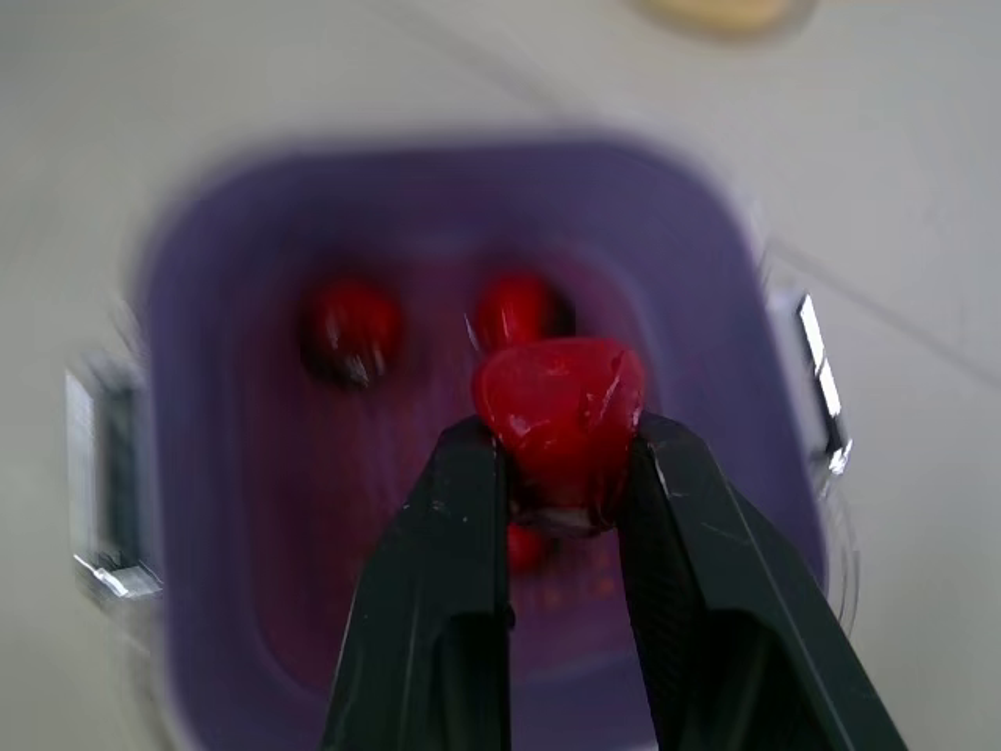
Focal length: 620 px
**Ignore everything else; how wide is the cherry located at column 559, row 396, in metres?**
0.019 metres.

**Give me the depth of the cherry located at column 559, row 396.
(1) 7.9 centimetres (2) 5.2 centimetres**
(1) 7.9 centimetres

